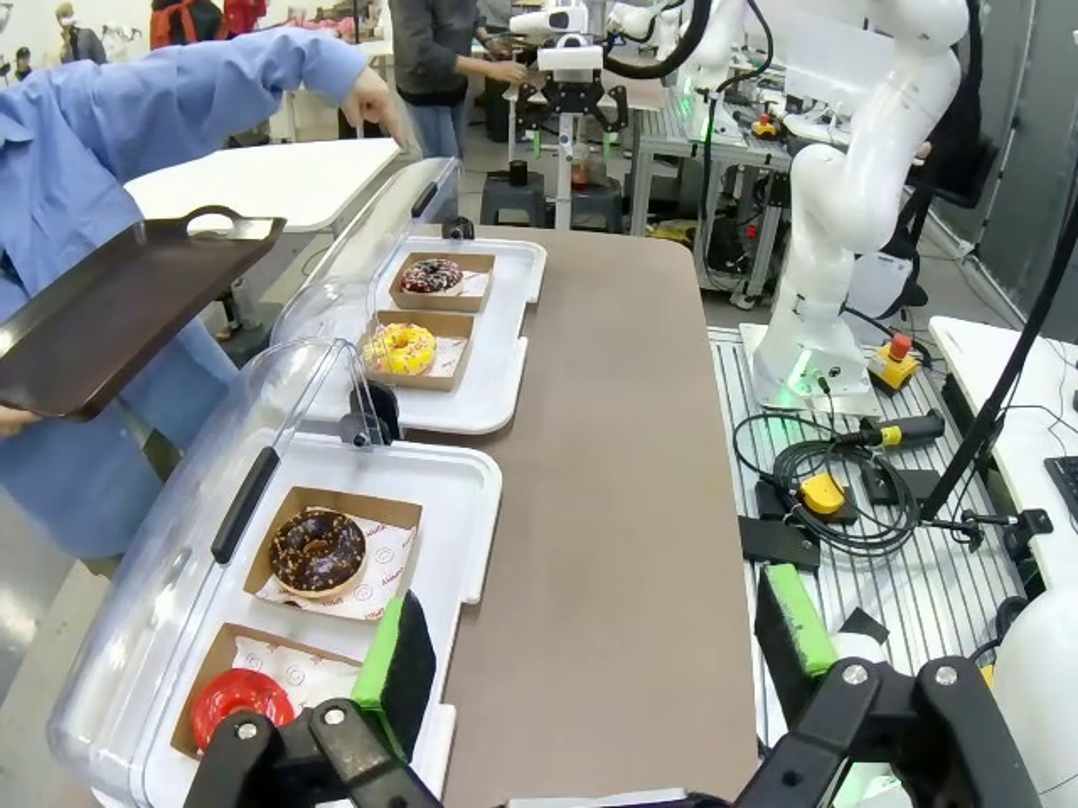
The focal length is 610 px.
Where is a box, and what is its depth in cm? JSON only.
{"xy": [474, 265], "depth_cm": 95.9}
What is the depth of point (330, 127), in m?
3.52
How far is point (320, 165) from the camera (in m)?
1.41
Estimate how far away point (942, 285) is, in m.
2.78
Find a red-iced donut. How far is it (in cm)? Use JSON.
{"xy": [238, 691], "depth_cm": 41.5}
